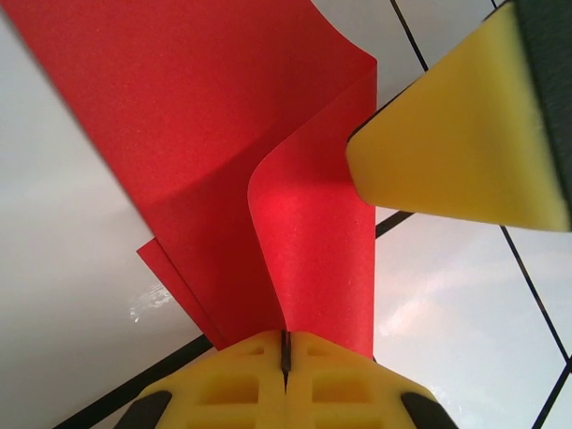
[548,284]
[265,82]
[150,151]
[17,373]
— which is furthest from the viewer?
[548,284]

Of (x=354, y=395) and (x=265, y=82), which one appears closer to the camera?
(x=354, y=395)

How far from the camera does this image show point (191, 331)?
0.291ft

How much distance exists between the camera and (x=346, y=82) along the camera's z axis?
13.3 centimetres

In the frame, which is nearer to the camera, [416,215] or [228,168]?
[228,168]

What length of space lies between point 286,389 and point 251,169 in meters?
0.06

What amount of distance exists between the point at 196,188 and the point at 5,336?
0.05m

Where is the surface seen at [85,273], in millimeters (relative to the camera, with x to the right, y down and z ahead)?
(-44, 13, 80)

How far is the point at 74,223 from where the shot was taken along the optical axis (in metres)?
0.08

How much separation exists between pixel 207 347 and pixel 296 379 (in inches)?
1.20

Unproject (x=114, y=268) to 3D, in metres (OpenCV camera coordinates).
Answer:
(-0.039, 0.012, 0.083)

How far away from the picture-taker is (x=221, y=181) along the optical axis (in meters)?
0.10

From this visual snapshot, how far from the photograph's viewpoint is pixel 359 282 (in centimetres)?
11.2

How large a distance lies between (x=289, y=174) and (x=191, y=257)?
38 mm

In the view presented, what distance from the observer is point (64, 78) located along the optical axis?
0.285 feet

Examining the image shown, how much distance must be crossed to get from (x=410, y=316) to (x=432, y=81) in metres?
0.09

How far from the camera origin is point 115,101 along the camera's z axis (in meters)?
0.09

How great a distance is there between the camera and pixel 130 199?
0.09 m

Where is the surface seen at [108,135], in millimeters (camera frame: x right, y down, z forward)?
(-43, -19, 89)

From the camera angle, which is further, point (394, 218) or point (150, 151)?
point (394, 218)

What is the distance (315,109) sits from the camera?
0.12m

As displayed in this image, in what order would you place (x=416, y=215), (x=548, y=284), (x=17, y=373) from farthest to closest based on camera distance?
(x=548, y=284), (x=416, y=215), (x=17, y=373)
